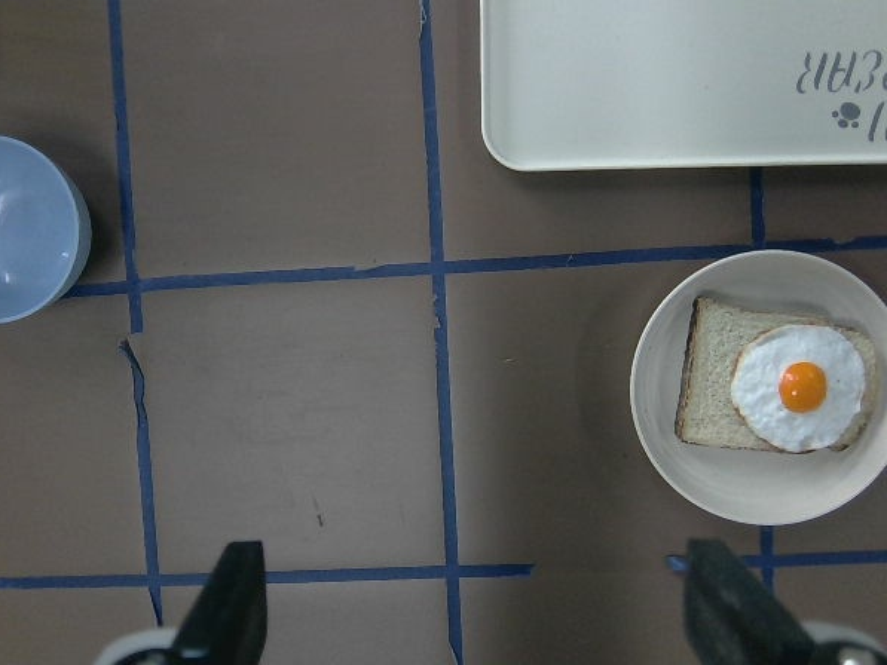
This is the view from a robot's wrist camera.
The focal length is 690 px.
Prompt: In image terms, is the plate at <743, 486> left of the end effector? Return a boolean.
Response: False

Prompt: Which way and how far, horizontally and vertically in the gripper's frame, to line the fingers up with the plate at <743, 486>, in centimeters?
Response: Right: 23.3 cm, then down: 11.1 cm.

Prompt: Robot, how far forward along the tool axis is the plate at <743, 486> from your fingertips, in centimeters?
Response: 34.4 cm.

